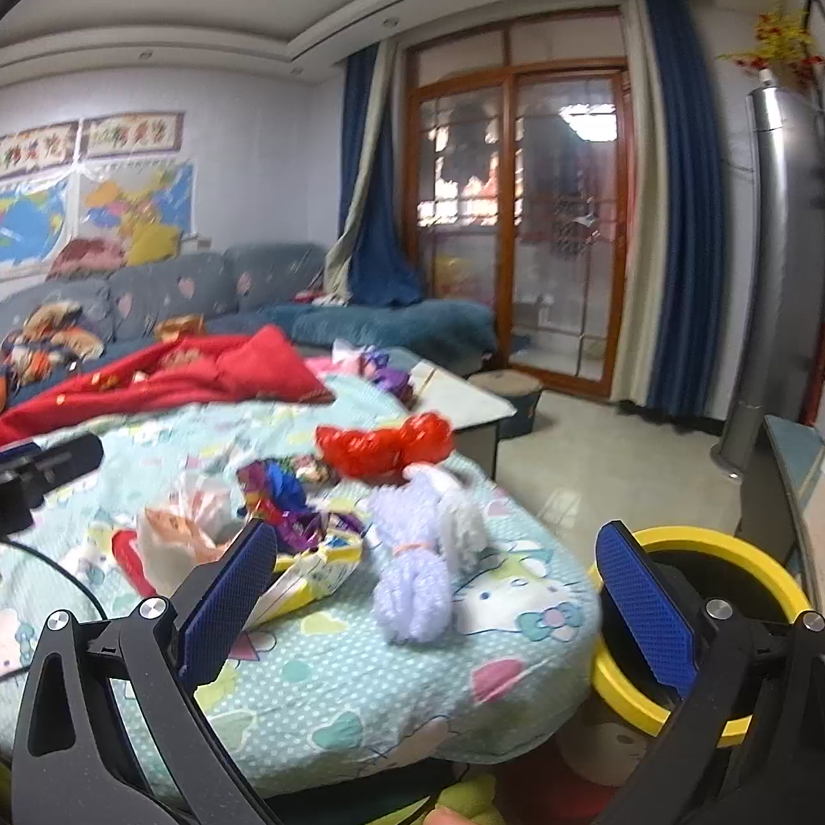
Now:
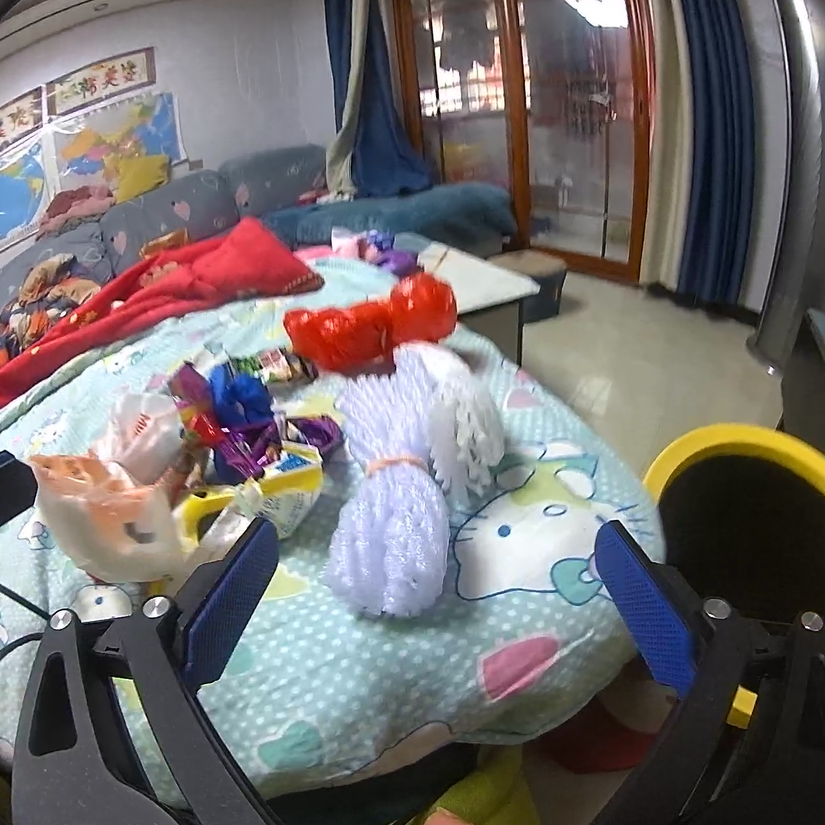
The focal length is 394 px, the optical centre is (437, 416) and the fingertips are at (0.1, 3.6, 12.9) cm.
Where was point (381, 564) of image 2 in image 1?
[411, 604]
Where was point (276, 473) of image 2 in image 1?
[328, 548]
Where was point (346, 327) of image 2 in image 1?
[369, 447]
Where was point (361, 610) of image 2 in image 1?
[393, 637]
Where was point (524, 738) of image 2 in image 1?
[498, 759]
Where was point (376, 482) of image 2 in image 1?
[403, 557]
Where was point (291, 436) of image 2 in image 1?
[335, 524]
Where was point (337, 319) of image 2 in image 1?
[361, 440]
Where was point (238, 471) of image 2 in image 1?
[291, 544]
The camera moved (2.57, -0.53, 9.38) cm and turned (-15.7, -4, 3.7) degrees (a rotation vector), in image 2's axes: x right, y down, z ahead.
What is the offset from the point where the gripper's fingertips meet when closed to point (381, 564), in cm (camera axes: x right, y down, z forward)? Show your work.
In image 1: (411, 604)
Lens distortion: too large to triangulate
Depth by eye ≈ 13.7 cm
Right of the camera ≈ -2.0 cm
Down from the camera ≈ 5.5 cm
From the fingertips = (right, down, depth) - fingertips = (-2.0, 5.5, 13.7) - (0.1, 3.6, 12.9) = (-2.1, 1.9, 0.8) cm
Would closing now pinch that exact spot? no
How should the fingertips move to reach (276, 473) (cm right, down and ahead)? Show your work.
In image 1: (328, 548)
Lens distortion: small
Without the rotation = (328, 548) rotated by (15.7, 4, -3.7) degrees = (367, 440)
Disparity in x = 367 - 276 = 91 px
Pixels from centre = 367 - 437 = -70 px
Depth = (focal length * move right - pixels from centre * move ahead) / disparity = (394 * 2.57 - (-70) * 9.38) / 91 = (1012.58 - (-656.6)) / 91 = 1669.18 / 91 = 18.3 cm
Right of the camera ≈ -8.0 cm
Down from the camera ≈ 2.8 cm
From the fingertips = (right, down, depth) - fingertips = (-8.0, 2.8, 18.3) - (0.1, 3.6, 12.9) = (-8.1, -0.8, 5.4) cm
Would closing now pinch that exact spot? no
